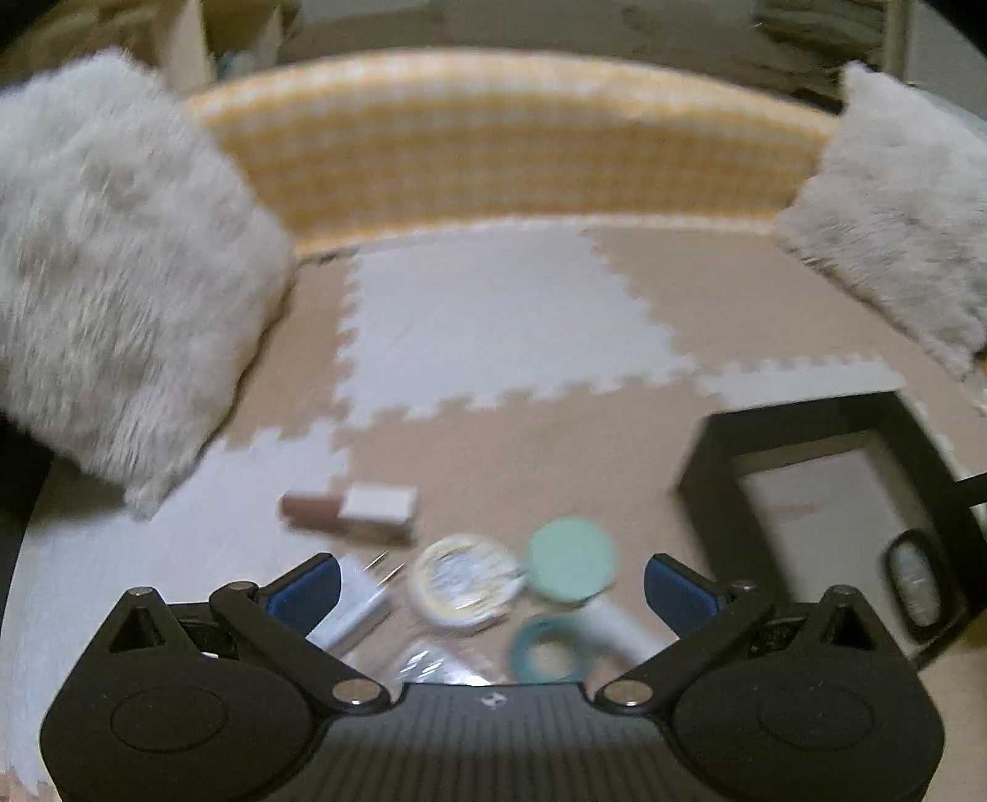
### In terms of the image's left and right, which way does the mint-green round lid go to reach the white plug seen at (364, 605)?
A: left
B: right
A

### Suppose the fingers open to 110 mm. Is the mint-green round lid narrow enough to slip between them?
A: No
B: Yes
B

